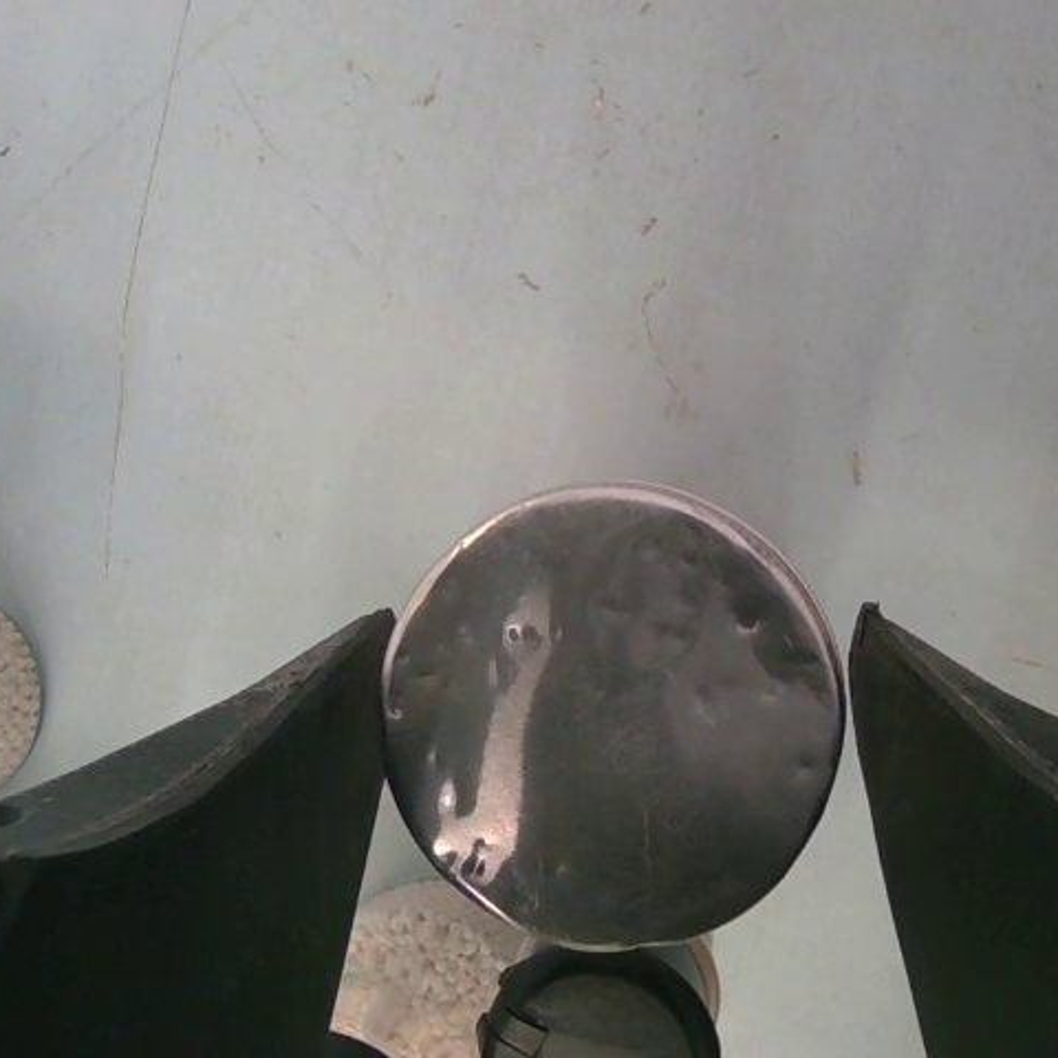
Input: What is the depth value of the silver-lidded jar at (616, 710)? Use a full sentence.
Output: The depth of the silver-lidded jar at (616, 710) is 0.113 m.
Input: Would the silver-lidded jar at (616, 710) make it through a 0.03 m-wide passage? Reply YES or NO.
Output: NO
